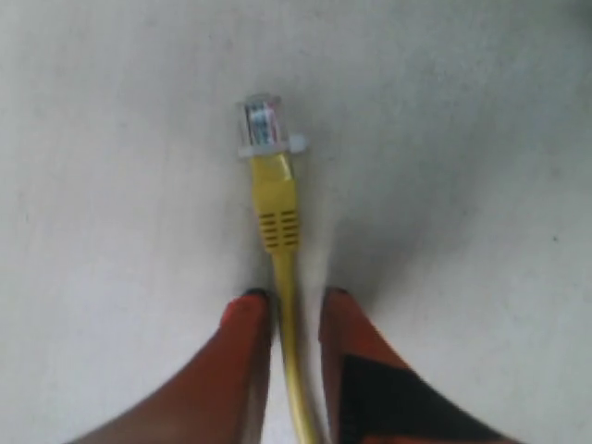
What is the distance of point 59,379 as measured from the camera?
0.421 ft

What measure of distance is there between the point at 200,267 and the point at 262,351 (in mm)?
38

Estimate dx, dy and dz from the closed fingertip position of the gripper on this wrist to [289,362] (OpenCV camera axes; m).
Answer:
(-0.003, 0.010, 0.000)

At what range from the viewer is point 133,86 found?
119mm

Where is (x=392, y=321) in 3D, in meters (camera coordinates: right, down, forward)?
(0.026, 0.032, 0.123)

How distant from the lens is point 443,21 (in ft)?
0.375

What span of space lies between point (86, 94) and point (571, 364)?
147 mm

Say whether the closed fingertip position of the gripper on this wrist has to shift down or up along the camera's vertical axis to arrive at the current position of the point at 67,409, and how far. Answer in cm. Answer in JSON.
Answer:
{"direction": "down", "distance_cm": 2.7}

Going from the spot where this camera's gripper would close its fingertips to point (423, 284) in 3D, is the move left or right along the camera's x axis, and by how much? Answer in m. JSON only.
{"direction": "right", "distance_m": 0.033}

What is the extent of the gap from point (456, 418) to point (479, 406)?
69 mm

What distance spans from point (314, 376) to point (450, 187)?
6.3 cm

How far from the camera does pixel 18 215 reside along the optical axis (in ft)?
0.406

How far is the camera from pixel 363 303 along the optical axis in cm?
12.3

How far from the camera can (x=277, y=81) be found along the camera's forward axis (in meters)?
0.117

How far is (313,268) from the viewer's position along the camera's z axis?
0.122m

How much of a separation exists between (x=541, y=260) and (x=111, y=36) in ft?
0.412

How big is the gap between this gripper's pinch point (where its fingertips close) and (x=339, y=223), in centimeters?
2.8

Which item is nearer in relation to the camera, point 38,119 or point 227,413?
point 227,413

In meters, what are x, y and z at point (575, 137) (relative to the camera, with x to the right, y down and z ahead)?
(0.071, -0.016, 0.117)

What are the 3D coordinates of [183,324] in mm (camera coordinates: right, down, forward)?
(-30, 34, 125)

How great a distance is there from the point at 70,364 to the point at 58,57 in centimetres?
8.3

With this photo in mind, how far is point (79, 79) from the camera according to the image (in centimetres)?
11.9

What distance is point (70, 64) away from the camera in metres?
0.119
